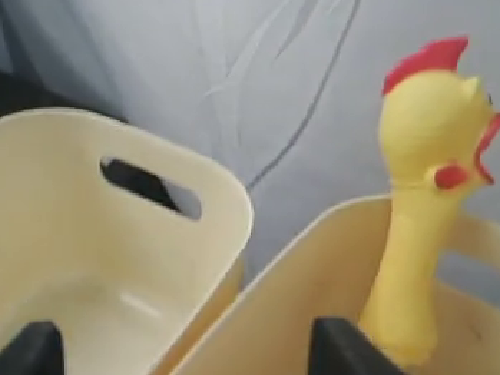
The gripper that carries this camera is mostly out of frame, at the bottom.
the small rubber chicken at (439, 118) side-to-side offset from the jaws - Right by 0.12 meters.
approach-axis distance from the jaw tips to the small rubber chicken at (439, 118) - 0.22 meters.
